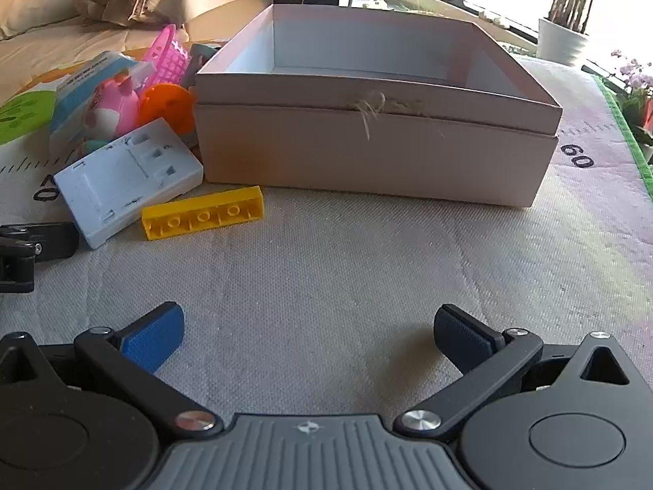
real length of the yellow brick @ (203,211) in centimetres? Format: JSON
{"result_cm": 6.4}
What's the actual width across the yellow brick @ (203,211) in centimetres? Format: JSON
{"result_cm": 1.8}
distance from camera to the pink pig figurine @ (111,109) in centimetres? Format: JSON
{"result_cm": 20.3}
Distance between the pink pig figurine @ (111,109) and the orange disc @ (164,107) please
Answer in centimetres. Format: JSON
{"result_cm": 3.4}
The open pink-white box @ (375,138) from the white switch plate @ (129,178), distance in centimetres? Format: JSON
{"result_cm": 13.1}
